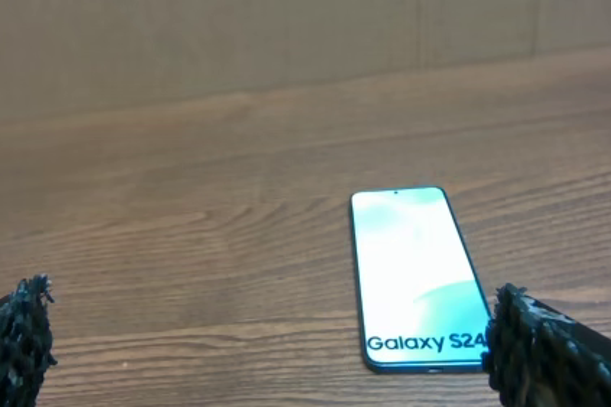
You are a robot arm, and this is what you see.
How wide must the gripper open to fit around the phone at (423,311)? Approximately 7.5 centimeters.
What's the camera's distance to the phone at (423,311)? Approximately 27.9 centimeters.
